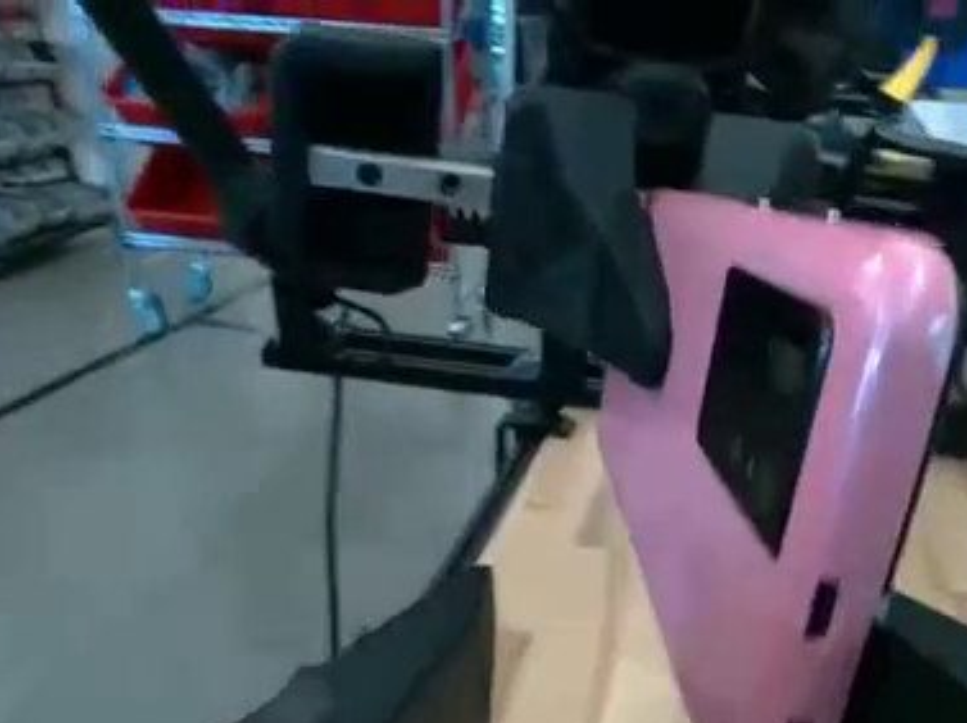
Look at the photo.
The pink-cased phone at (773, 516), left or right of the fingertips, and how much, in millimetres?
It's 10 millimetres right.

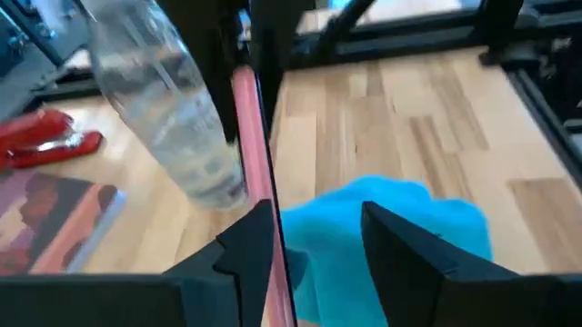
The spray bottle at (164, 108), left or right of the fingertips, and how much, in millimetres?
It's 102 millimetres left.

